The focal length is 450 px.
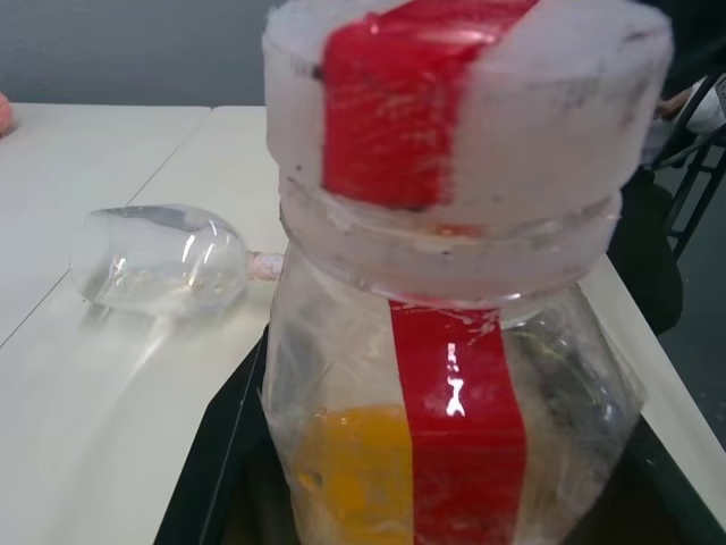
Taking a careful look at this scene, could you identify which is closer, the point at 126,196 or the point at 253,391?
the point at 253,391

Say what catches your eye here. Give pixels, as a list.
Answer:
- wine glass (159, 258)

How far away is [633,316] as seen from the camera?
0.293 m

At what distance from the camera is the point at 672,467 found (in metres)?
0.062

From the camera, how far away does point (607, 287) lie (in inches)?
12.34

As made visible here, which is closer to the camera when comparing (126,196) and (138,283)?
(138,283)

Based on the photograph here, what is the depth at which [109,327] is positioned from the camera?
0.286 m

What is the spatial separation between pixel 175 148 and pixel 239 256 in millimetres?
296

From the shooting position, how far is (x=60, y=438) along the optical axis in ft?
0.745

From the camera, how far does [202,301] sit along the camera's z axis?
0.952 ft

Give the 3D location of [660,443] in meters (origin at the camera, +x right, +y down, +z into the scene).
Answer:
(0.044, 0.025, 0.065)

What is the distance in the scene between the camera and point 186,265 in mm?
283

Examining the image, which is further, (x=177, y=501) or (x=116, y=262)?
(x=116, y=262)

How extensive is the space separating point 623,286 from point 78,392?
355 mm

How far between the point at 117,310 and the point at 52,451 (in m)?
0.101

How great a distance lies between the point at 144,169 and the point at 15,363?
10.45 inches

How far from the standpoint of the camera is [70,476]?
8.33 inches

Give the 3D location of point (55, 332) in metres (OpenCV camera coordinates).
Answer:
(-0.199, 0.038, 0.286)
